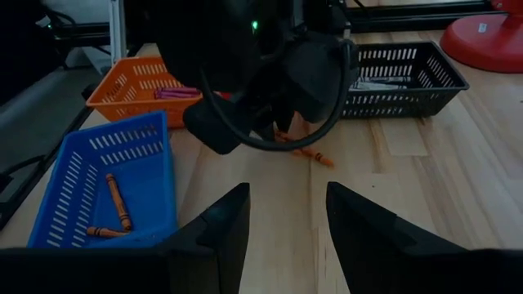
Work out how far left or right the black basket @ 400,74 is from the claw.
0.192 m to the right
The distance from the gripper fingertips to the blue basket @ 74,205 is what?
0.257 m
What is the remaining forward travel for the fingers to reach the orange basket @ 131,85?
0.326 m
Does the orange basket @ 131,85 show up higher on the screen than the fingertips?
yes
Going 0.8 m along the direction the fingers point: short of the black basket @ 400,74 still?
no
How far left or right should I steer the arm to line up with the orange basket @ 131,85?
0.218 m to the left
